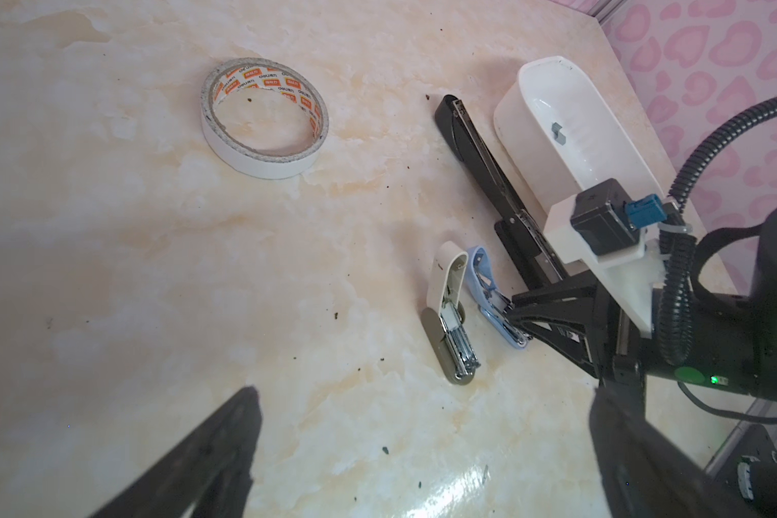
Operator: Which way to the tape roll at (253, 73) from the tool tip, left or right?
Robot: left
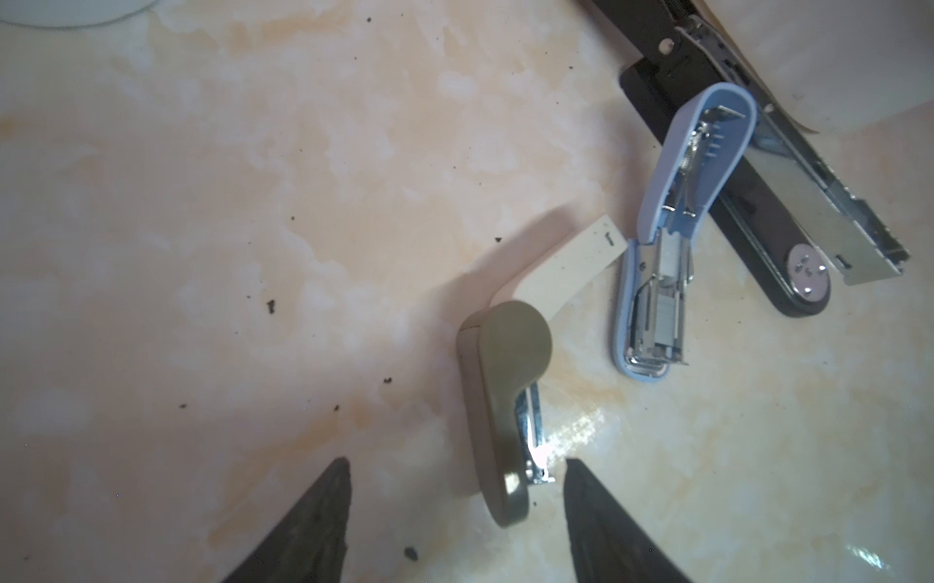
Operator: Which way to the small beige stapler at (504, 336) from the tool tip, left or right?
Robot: right
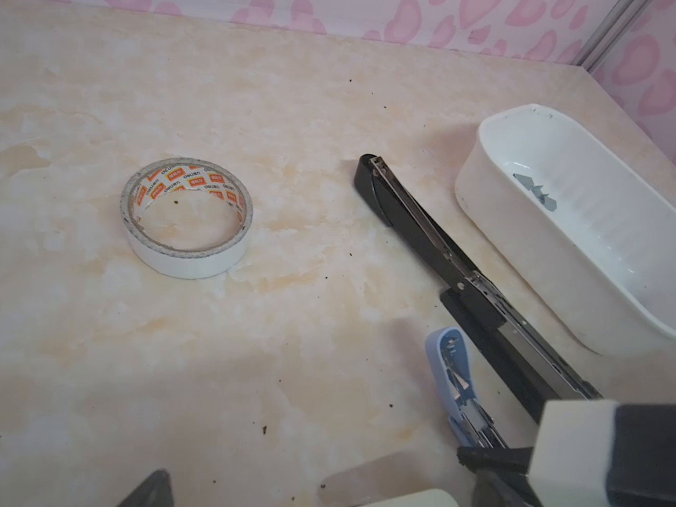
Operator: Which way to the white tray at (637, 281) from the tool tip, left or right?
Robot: right
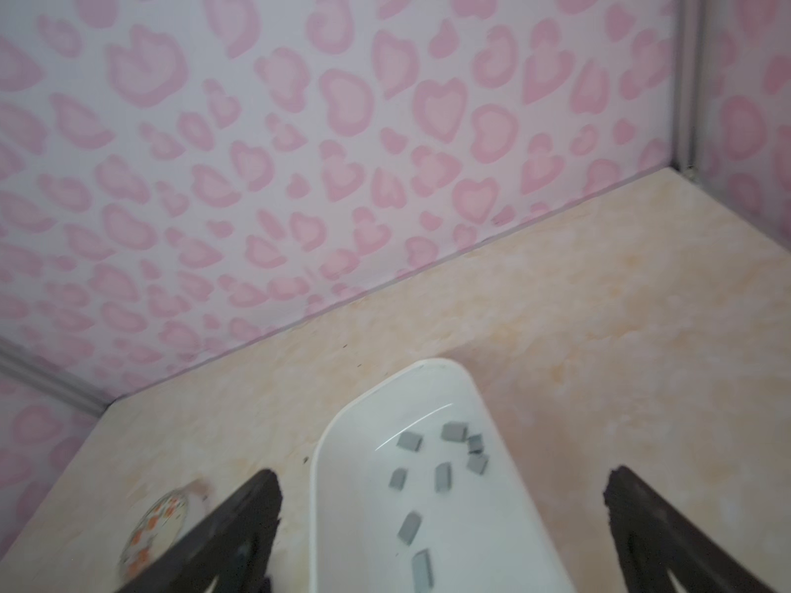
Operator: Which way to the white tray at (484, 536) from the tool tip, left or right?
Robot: right
